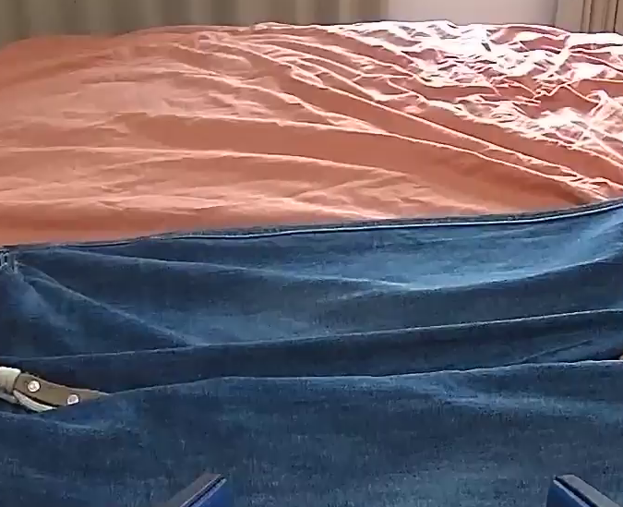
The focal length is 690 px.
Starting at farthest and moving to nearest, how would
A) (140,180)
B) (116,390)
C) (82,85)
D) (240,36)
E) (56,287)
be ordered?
(240,36) > (82,85) > (140,180) > (56,287) > (116,390)

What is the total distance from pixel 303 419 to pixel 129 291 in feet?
0.685

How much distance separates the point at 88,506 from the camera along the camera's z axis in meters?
0.342

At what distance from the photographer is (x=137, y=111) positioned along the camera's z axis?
0.884 metres

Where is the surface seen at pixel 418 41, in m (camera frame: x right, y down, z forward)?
(0.181, -0.378, 1.171)

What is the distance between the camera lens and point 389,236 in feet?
2.002

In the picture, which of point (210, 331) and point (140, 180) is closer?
point (210, 331)

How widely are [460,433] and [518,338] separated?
0.117 meters

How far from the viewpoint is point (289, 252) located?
0.588 metres

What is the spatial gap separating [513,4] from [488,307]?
1.750 meters

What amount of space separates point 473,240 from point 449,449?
263 millimetres

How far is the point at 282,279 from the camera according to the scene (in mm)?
538

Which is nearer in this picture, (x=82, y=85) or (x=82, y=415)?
(x=82, y=415)

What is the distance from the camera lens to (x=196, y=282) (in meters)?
0.539

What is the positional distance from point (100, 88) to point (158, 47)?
0.221 metres

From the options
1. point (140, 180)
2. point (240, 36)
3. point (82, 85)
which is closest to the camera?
point (140, 180)

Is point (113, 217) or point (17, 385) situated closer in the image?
point (17, 385)

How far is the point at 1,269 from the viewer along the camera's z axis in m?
0.524

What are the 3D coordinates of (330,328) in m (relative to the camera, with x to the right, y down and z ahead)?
(0.014, 0.053, 0.493)

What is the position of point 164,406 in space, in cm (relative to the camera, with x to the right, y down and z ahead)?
(-8.9, 9.0, 40.0)

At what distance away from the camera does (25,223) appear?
630mm

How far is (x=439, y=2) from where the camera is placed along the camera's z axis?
1.958 metres

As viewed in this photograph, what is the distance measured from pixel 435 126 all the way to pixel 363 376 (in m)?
0.447
